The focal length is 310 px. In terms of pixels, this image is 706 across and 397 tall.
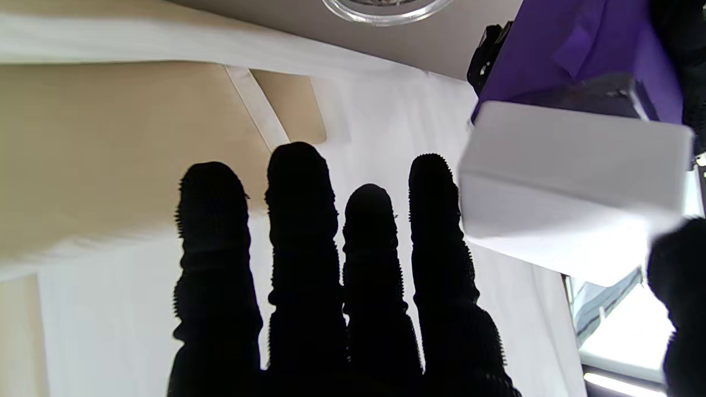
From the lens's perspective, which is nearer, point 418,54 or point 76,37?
point 76,37

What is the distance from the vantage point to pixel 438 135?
660 millimetres

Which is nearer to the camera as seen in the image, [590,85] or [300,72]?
[590,85]

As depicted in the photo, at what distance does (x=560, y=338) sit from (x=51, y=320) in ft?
3.194

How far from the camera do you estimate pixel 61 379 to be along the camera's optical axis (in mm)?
273

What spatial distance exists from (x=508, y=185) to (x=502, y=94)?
0.178 ft

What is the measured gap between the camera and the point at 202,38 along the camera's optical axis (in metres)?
0.398

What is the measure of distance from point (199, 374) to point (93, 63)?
0.405 metres

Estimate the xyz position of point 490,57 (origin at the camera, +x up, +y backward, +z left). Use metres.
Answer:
(0.083, -0.181, -0.081)

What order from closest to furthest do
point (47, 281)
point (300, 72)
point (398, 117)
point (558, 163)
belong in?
point (558, 163) < point (47, 281) < point (300, 72) < point (398, 117)

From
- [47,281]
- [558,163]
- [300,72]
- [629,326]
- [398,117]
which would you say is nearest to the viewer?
[558,163]

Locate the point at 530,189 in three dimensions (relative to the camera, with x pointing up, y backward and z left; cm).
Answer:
(0.3, -9.1, -5.2)

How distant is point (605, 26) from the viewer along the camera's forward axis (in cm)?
11.0

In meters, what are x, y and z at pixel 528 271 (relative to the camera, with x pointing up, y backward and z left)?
(-0.180, -0.759, -0.432)

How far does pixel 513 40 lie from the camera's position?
0.139 m

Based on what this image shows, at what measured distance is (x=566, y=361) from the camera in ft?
2.545

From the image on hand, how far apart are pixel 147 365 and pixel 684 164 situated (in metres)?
0.405

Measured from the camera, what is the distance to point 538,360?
0.710 metres

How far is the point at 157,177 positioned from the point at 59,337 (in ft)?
0.554

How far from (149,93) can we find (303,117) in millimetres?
195

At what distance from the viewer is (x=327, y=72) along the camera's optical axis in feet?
1.707

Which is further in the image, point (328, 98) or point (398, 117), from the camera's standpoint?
point (398, 117)

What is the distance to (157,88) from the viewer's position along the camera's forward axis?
37.0 centimetres
